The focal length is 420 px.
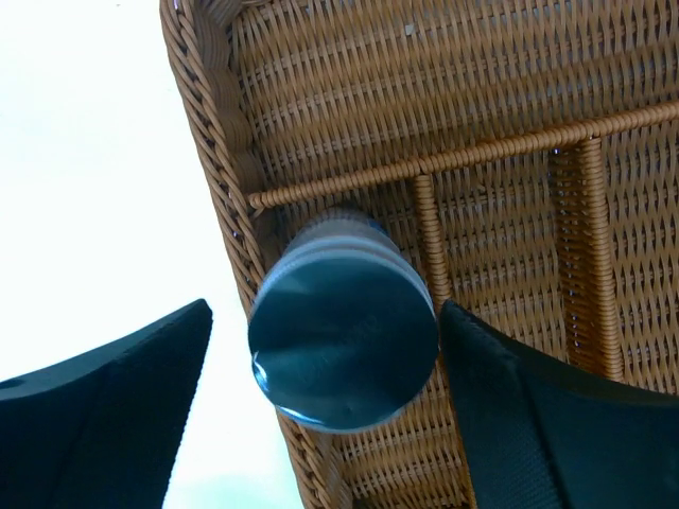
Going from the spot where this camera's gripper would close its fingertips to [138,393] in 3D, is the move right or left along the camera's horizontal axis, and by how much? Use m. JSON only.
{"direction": "left", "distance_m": 0.041}

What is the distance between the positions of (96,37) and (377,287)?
25.6cm

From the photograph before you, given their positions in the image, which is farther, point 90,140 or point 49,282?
point 49,282

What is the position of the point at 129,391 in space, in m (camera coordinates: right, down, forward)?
(-0.047, 0.030, 0.093)

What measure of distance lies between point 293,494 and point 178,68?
30.8 centimetres

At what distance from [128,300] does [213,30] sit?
18.8 centimetres

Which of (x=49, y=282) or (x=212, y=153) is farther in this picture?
(x=49, y=282)

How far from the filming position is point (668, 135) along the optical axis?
0.800 feet

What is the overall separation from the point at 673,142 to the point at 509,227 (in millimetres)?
105

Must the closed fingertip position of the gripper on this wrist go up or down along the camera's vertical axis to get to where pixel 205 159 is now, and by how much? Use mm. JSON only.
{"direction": "up", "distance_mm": 66}

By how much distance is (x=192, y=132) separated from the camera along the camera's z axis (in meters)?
0.206

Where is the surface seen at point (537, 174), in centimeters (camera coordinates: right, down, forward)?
(12.0, -5.1, 25.1)

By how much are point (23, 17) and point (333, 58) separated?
194mm

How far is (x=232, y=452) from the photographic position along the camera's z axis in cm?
31.9

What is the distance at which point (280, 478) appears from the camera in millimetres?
323

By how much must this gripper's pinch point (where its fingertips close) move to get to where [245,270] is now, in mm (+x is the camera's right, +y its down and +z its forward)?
(-44, -10, 72)

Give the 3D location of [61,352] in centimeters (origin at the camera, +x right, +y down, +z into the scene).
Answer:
(-20.7, 7.0, 30.6)

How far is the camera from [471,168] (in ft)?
0.831

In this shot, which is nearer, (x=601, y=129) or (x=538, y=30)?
(x=601, y=129)

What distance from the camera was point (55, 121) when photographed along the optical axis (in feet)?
0.878

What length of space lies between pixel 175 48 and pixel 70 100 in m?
0.116

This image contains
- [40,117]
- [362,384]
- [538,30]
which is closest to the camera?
[362,384]

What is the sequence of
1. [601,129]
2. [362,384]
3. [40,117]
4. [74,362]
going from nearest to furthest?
[74,362] → [362,384] → [601,129] → [40,117]

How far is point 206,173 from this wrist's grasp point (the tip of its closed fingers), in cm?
10.5

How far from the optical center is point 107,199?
27.8cm

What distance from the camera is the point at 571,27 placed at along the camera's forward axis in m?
0.231

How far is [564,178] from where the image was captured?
23.4cm
